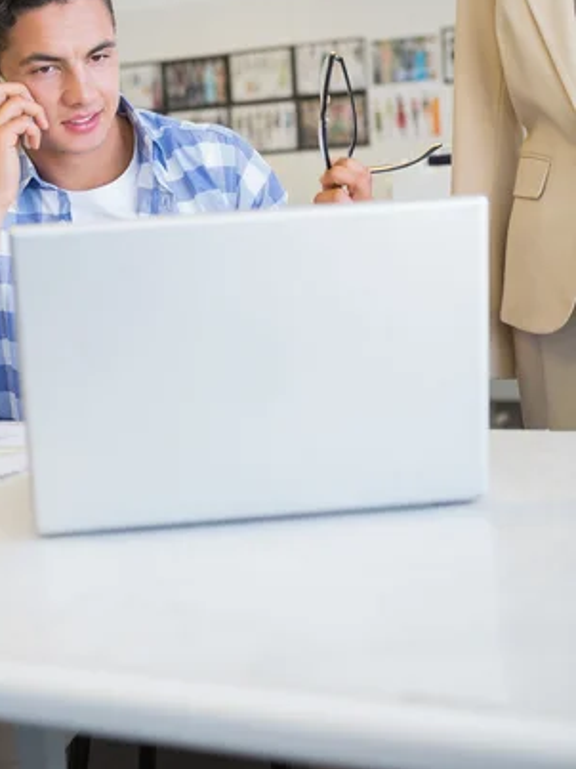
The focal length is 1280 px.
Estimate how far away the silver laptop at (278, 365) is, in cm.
83.0
